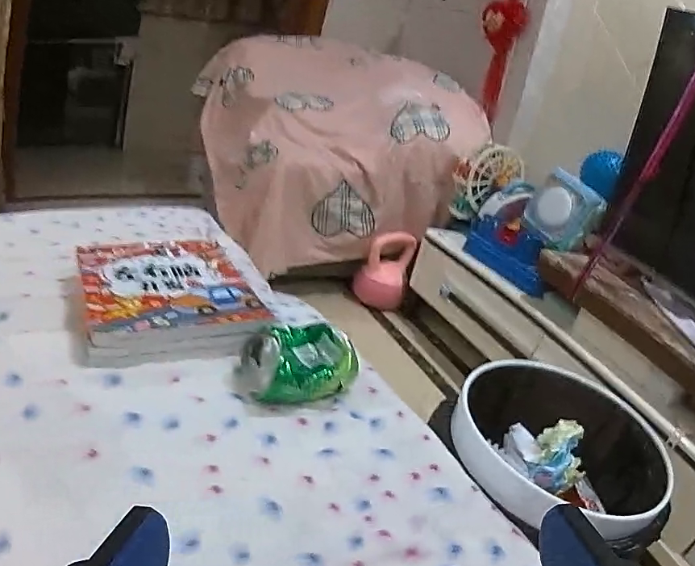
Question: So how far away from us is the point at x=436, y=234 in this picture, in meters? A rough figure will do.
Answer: 1.54m

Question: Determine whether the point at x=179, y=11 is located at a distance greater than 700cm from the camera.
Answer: no

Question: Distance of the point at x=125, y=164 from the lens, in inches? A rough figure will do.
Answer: 112in

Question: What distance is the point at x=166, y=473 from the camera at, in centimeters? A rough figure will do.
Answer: 27cm

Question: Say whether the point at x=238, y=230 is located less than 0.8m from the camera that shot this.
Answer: no

